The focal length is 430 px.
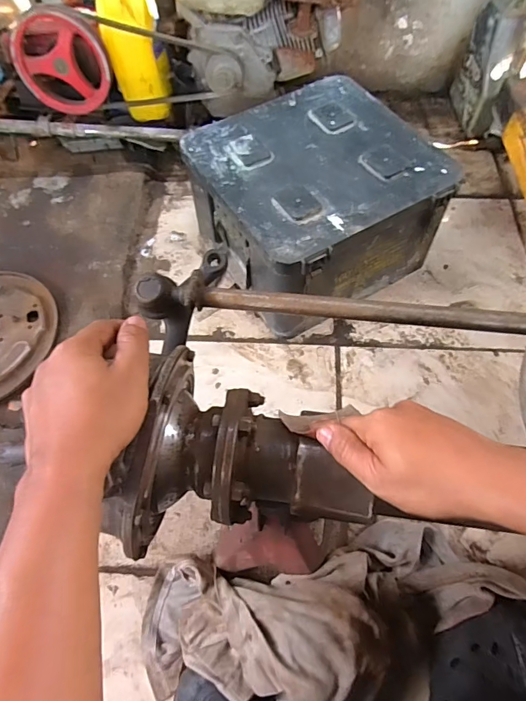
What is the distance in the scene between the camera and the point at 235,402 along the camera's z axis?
38.7 centimetres

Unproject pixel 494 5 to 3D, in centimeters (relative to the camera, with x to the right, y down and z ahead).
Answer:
(47.0, -70.0, 89.1)

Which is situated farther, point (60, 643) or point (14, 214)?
point (14, 214)

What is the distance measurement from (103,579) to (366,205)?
0.69 metres

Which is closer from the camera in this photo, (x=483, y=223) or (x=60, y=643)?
(x=60, y=643)

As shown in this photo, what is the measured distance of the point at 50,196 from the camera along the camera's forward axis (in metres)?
0.98

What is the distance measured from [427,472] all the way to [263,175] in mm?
601

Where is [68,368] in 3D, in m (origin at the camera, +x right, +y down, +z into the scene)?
(-0.128, 0.012, 0.282)

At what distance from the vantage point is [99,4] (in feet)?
2.55

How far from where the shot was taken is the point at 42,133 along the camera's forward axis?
2.961 ft

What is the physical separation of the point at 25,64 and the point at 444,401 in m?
1.00

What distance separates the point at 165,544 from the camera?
64.9 cm

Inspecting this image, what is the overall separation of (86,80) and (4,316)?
495 millimetres

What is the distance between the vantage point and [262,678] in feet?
1.66

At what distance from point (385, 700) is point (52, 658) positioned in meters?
0.51

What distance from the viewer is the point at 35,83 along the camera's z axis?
85.0 cm

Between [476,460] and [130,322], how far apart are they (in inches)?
10.03

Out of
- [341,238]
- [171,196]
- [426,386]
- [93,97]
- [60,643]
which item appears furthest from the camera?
[171,196]

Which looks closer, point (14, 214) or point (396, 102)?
point (14, 214)

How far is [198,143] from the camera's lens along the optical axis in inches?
29.73

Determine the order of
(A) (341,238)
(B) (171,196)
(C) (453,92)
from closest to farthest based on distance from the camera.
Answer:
(A) (341,238) → (B) (171,196) → (C) (453,92)

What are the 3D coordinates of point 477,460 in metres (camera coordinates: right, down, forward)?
(0.128, 0.066, 0.259)

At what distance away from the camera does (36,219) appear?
95.0cm
